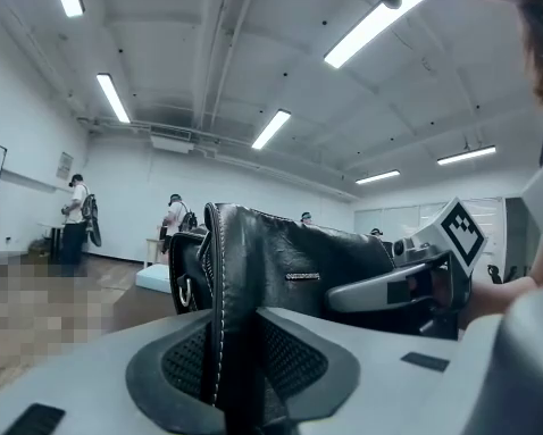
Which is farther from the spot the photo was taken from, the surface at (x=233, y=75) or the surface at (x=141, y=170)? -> The surface at (x=141, y=170).
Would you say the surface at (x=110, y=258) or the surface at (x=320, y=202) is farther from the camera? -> The surface at (x=320, y=202).
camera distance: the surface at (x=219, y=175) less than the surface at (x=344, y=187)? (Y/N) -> Y.
